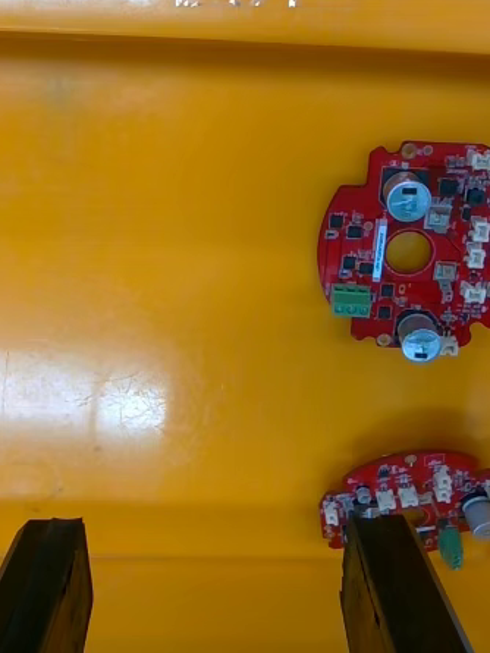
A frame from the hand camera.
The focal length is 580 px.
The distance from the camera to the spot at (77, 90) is 20.5 centimetres.
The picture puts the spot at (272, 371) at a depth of 27.4 centimetres.
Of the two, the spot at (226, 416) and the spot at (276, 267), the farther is the spot at (226, 416).
